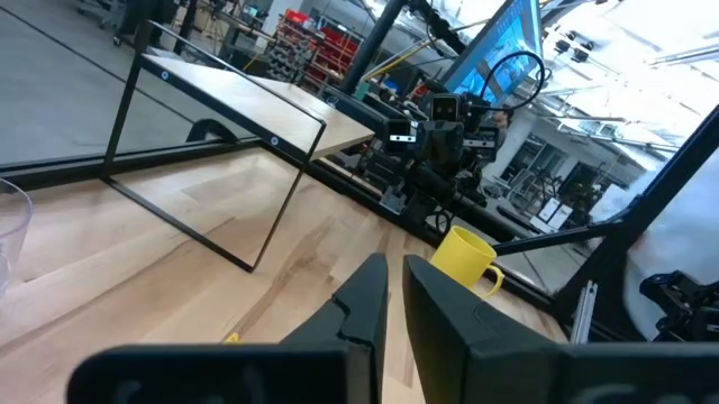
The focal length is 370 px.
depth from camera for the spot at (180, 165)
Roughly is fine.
49cm.
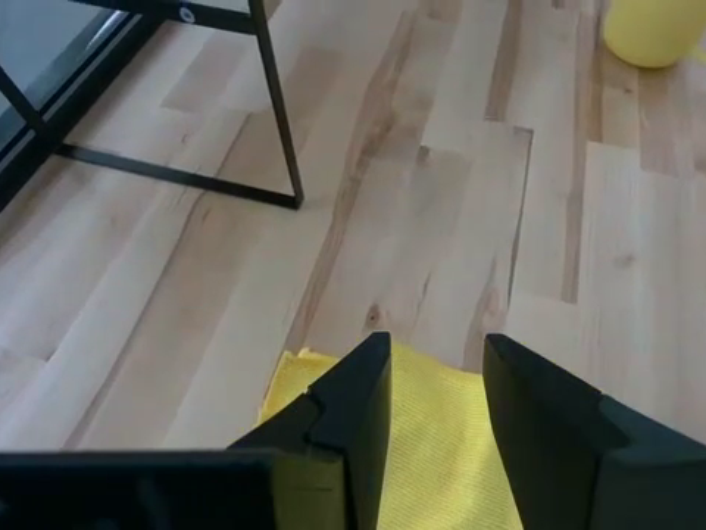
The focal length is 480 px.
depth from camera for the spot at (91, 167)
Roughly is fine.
38cm.
